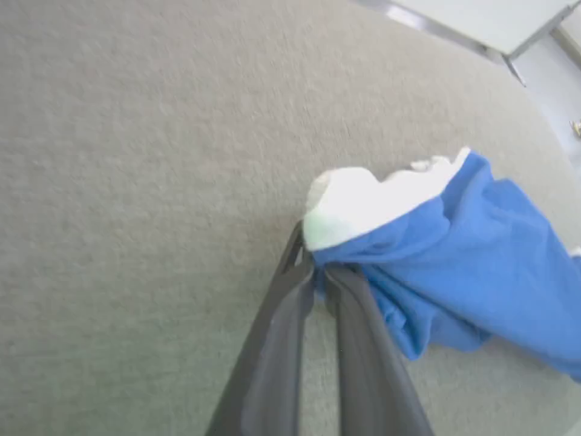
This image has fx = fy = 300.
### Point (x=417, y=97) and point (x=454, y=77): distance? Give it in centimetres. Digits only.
10.7

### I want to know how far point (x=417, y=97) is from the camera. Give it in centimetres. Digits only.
27.2

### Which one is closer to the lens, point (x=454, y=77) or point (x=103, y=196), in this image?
point (x=103, y=196)

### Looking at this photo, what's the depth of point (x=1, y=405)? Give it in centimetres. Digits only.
9.9

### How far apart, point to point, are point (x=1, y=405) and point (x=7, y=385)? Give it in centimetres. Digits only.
0.6

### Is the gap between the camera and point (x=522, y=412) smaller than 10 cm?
No

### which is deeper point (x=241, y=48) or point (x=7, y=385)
point (x=241, y=48)

